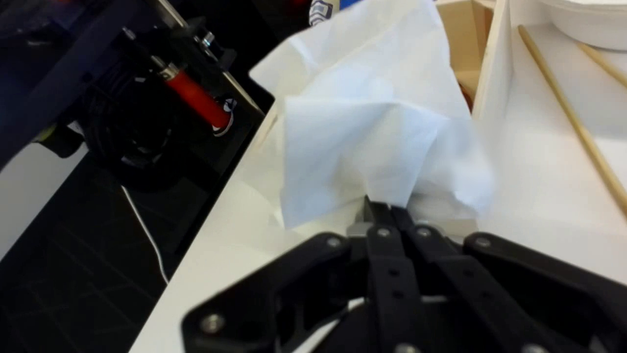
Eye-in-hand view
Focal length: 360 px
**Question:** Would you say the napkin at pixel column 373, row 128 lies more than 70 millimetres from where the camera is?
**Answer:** Yes

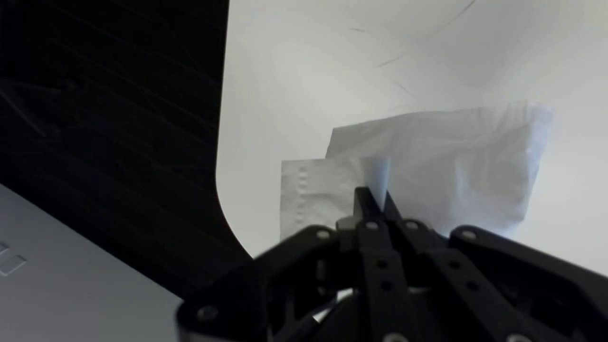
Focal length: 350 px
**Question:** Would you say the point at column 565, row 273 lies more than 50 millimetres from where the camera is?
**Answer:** Yes

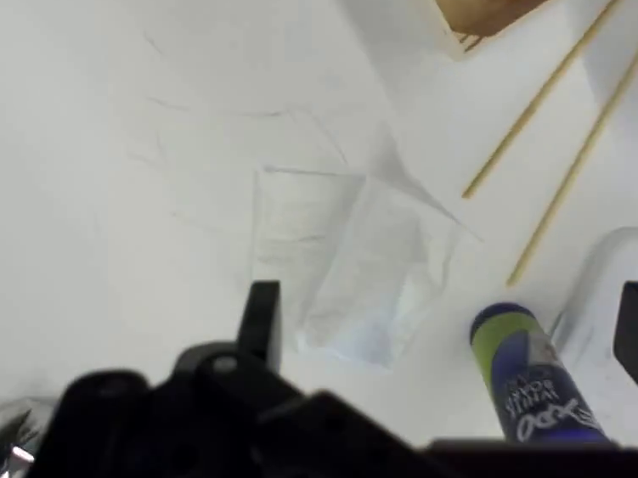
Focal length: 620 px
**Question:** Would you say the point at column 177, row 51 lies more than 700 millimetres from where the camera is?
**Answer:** No

